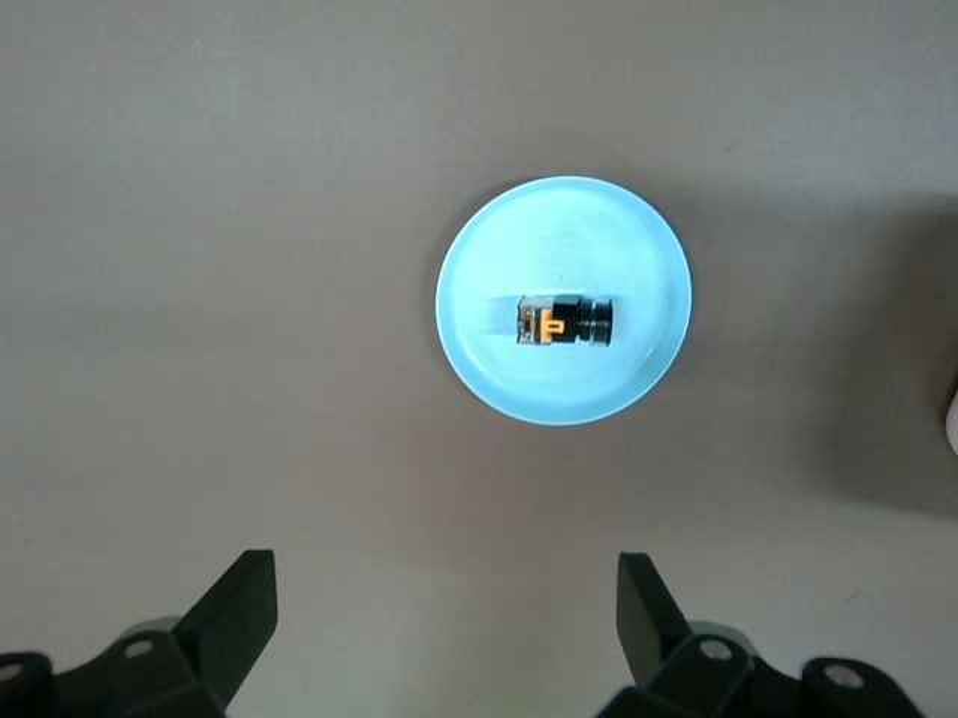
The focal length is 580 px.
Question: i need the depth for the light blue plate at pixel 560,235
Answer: ~42.2 cm

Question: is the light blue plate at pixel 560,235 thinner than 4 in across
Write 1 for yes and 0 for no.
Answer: 0

